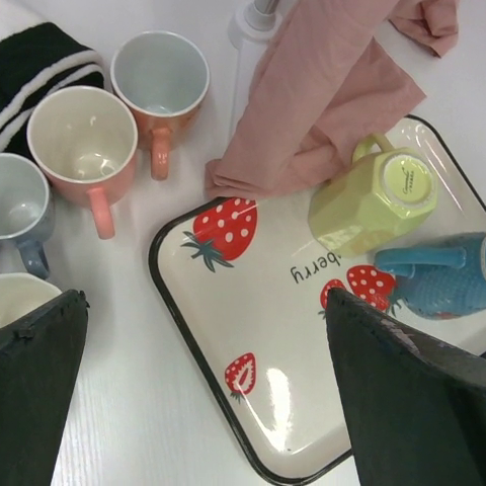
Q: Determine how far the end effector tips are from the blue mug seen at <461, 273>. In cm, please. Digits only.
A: 30.7
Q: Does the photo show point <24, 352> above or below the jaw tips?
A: below
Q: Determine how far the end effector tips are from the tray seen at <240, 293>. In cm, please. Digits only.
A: 27.7
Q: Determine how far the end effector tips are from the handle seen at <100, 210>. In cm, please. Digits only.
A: 20.7
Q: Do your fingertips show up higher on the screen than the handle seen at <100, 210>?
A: no
